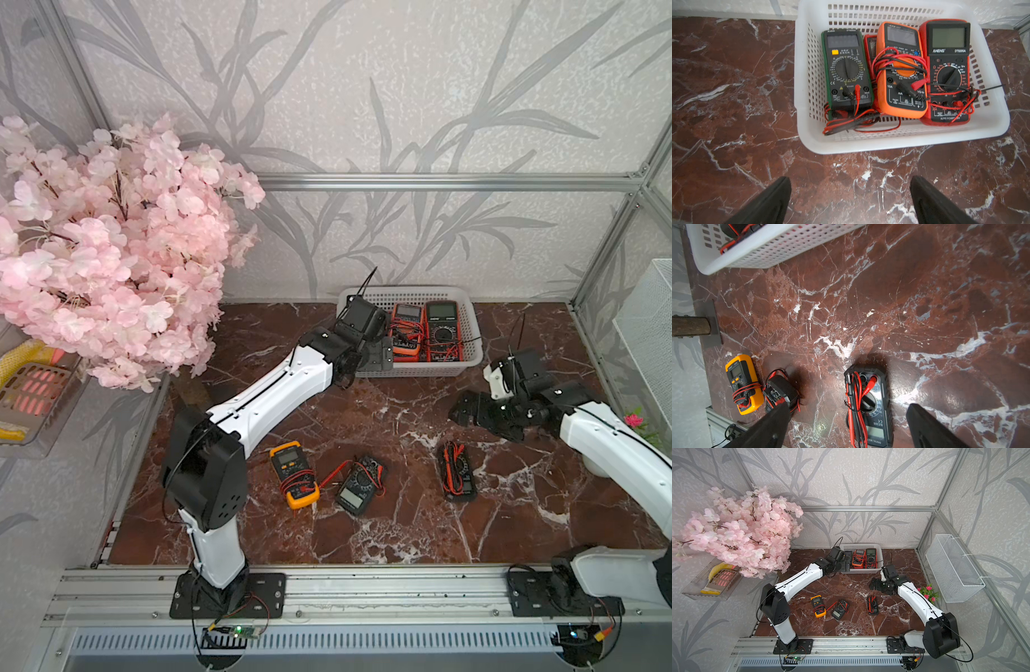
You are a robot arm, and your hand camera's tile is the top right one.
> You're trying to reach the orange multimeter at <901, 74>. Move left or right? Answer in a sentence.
Pretty sure it's right.
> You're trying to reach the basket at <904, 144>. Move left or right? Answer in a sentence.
Pretty sure it's right.
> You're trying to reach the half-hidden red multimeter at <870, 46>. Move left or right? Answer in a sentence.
Pretty sure it's right.
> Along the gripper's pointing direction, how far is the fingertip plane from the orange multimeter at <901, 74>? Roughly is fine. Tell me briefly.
15 cm.
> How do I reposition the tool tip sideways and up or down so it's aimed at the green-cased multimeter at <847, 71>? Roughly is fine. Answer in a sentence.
Shift 0 cm left and 5 cm up.
